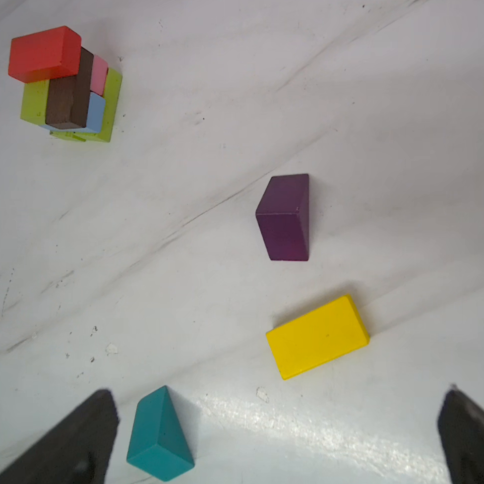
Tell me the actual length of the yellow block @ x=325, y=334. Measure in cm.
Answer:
6.1 cm
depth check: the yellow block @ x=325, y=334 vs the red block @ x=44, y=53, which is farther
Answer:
the red block
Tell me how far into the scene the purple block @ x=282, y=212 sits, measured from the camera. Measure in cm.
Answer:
21.0 cm
